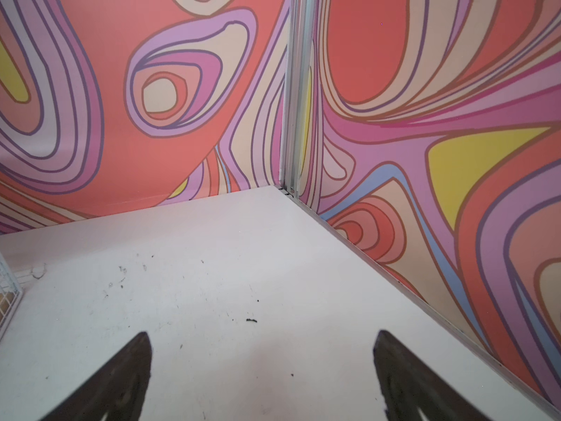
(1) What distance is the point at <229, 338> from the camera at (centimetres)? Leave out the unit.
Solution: 22.4
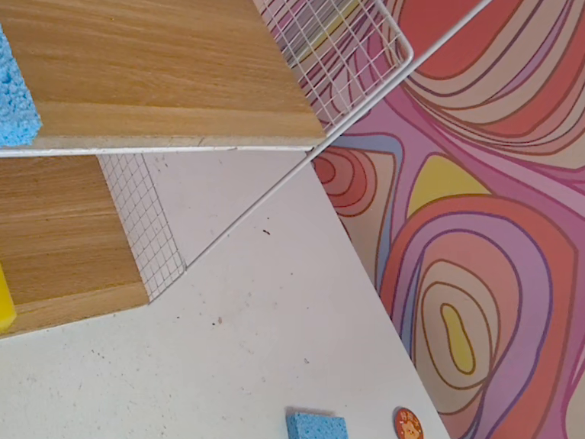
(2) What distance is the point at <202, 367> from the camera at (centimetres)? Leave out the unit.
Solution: 51.6
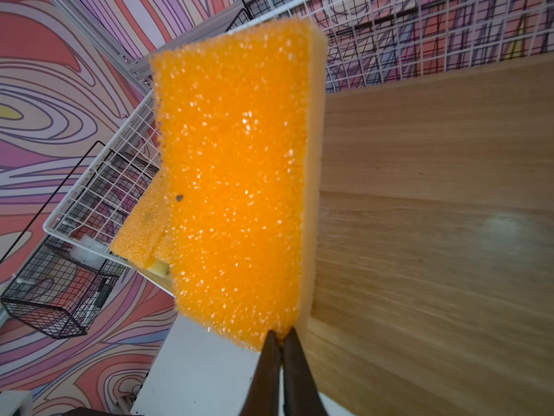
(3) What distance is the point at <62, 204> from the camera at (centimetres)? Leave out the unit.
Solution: 18.7
